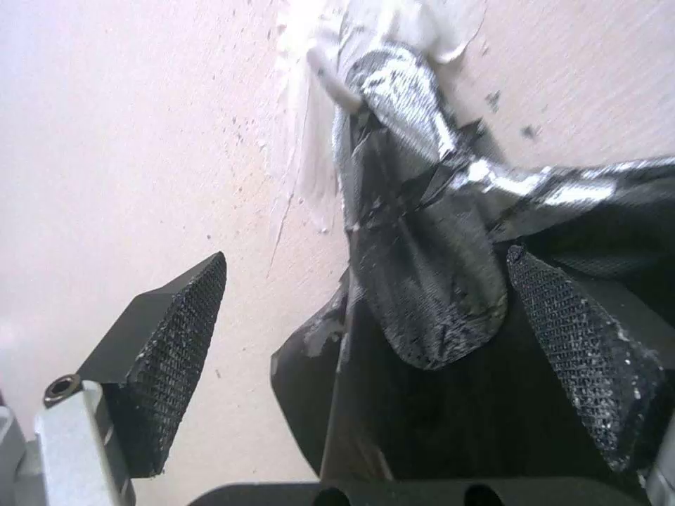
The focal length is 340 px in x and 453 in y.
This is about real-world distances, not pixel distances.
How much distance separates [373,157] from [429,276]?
0.139ft

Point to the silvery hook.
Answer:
[393,99]

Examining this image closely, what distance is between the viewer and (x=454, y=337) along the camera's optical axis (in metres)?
0.14

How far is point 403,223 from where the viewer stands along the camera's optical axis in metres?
0.14

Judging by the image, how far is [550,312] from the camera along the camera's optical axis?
3.94 inches

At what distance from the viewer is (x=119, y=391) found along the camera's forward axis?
7.2 centimetres

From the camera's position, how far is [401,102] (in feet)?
0.43

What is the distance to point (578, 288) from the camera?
0.295 feet

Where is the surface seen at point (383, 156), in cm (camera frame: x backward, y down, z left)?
(-13.4, -2.9, -1.7)

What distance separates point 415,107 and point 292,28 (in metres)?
0.10

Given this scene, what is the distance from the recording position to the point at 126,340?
8.2cm

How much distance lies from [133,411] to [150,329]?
0.051 ft

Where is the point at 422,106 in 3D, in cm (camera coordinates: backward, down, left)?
(-12.8, -4.1, -3.1)

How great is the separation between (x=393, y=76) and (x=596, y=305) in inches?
3.58

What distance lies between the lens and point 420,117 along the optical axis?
0.13 metres
